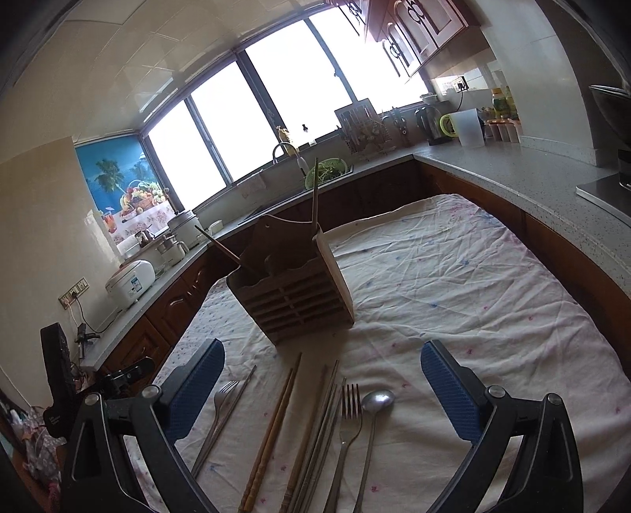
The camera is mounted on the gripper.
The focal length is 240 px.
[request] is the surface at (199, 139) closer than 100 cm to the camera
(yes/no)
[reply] No
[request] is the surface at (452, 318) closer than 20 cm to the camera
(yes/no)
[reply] No
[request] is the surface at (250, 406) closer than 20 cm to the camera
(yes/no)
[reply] No
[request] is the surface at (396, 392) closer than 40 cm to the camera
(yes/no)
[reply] Yes
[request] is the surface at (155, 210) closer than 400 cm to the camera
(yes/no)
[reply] Yes
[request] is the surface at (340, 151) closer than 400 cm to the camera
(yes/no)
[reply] Yes
